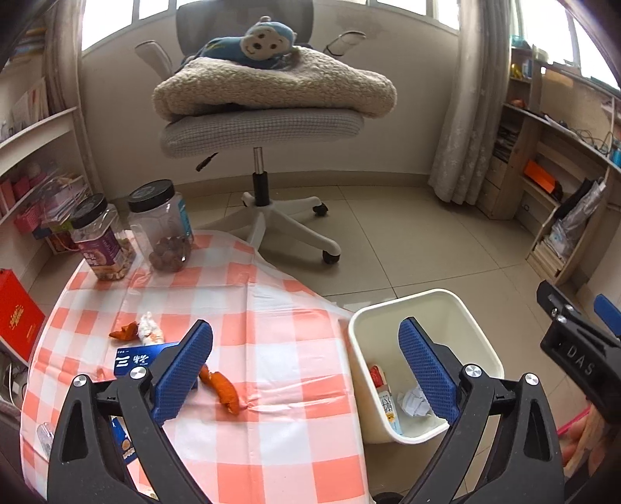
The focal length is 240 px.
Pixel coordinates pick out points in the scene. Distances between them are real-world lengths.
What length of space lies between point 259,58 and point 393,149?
1026mm

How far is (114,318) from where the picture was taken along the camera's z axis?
322 millimetres

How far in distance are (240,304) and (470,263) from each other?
0.931m

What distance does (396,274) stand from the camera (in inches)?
31.19

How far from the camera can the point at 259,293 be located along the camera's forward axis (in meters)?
0.379

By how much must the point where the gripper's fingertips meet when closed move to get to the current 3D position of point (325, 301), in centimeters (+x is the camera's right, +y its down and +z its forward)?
(3.4, 4.3, 28.2)

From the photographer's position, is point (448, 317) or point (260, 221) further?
point (260, 221)

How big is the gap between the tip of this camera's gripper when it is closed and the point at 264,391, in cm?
19.5

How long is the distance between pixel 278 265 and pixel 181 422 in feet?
2.045

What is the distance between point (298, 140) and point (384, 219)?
0.714 m

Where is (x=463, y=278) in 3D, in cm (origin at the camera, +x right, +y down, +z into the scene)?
(60.6, 8.6, 77.5)

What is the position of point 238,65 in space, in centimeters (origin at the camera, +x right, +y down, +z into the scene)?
(-13.6, -38.3, 35.2)

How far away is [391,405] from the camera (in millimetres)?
377

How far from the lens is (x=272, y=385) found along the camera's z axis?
0.883 ft

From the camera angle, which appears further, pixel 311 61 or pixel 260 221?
pixel 260 221

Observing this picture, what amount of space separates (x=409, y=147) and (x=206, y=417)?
1467 mm

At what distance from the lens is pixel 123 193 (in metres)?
1.080

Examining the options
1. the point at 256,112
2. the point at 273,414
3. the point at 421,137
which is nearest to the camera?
the point at 273,414

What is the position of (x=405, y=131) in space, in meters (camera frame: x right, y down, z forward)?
(0.561, -0.705, 1.126)

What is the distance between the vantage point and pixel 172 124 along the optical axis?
0.389 m

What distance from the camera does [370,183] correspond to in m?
1.315

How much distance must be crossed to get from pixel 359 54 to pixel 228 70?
904 millimetres

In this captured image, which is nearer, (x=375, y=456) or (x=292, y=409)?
(x=292, y=409)

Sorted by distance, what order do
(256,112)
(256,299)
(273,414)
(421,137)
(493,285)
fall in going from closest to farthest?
1. (273,414)
2. (256,299)
3. (256,112)
4. (493,285)
5. (421,137)

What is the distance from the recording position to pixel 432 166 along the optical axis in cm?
118.6

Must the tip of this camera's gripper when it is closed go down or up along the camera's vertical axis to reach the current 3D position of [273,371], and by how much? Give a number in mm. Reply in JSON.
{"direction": "down", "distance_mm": 114}

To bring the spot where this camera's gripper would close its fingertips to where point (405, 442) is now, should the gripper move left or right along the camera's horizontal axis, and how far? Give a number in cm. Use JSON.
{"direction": "right", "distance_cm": 11.8}
